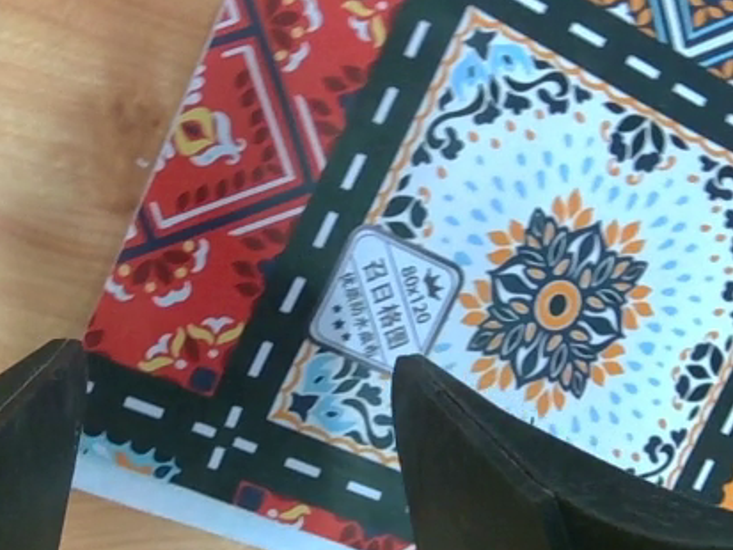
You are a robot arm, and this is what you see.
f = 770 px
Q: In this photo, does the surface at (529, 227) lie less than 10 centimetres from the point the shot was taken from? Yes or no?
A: no
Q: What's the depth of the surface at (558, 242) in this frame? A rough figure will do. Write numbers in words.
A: nineteen centimetres
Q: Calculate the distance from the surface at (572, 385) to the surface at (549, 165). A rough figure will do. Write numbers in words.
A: five centimetres
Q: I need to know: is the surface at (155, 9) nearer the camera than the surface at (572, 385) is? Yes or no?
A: yes
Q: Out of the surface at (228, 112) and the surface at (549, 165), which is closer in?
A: the surface at (228, 112)
